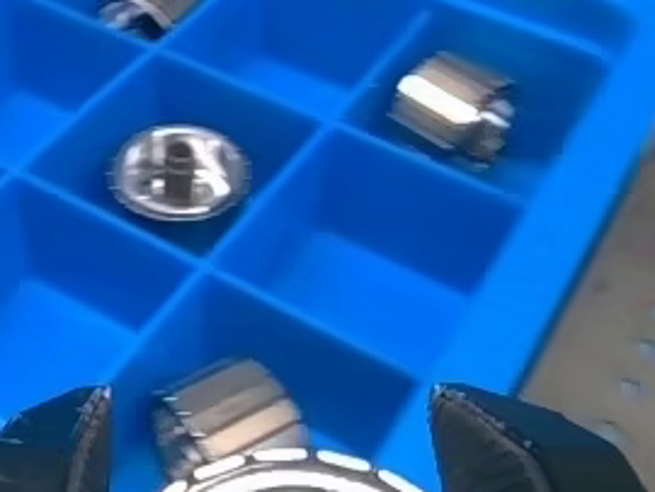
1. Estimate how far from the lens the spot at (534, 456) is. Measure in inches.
3.4 inches
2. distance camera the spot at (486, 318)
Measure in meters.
0.189 meters
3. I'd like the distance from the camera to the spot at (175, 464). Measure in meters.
0.191 meters
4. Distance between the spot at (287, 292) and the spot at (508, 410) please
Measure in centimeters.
15.4 centimeters
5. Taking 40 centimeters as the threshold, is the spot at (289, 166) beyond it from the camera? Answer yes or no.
No
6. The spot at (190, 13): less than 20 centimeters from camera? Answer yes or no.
No
